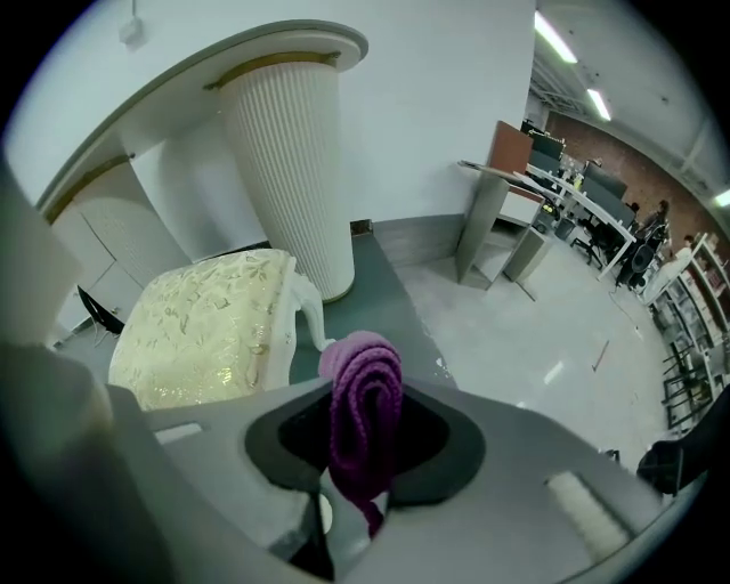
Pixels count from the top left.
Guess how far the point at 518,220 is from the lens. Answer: 65.5 centimetres from the camera.
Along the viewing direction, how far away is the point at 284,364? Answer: It's about 18.4 centimetres away.
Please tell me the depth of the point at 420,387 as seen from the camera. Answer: It's 8.8 centimetres away.
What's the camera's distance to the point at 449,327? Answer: I'd say 89.3 centimetres.
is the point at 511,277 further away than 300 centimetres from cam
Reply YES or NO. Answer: NO
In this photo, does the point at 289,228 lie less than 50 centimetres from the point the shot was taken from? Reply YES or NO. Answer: YES
